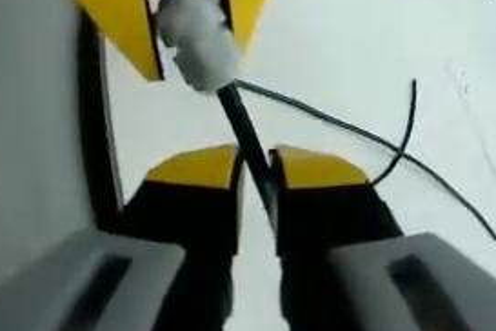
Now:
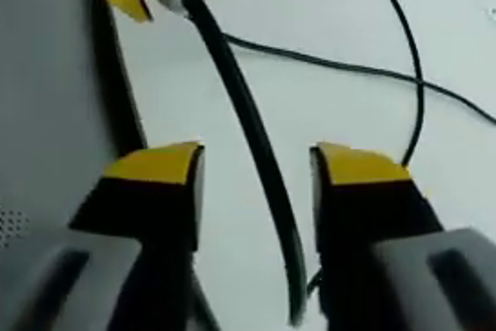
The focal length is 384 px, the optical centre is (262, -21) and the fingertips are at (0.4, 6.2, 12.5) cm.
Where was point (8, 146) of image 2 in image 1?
out of view
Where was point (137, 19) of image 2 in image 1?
[146, 75]
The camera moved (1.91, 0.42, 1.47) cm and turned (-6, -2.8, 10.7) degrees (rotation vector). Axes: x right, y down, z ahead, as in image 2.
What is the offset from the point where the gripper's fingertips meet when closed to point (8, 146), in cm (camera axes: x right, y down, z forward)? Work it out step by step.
Match in image 1: out of view, so can't triangulate
Estimated depth ≈ 20.9 cm
Right of the camera ≈ -18.0 cm
Down from the camera ≈ 11.8 cm
From the fingertips = (right, down, depth) - fingertips = (-18.0, 11.8, 20.9) - (0.4, 6.2, 12.5) = (-18.4, 5.6, 8.4) cm
Between the fingers? no
